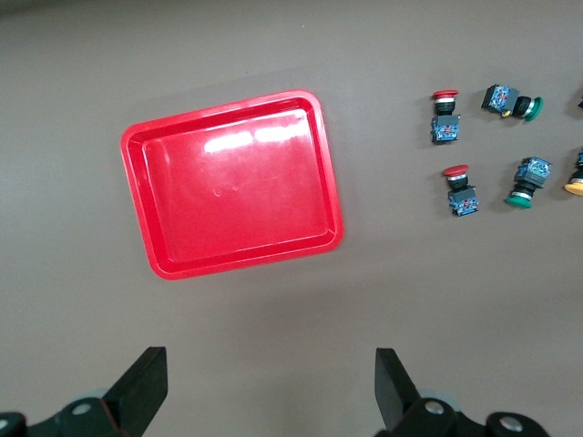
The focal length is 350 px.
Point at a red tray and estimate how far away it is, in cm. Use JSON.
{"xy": [231, 181], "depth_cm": 59.9}
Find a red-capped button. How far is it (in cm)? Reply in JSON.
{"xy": [456, 170], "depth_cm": 56.5}
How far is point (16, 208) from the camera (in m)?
0.62
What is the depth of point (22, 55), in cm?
58.6
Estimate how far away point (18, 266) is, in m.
0.64
